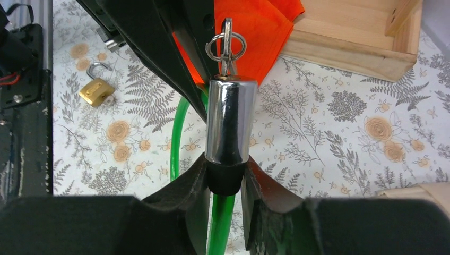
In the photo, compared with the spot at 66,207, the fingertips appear higher.
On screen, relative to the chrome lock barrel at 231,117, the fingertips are lower.
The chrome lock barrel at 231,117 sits 5.5 cm from the gripper's fingertips.
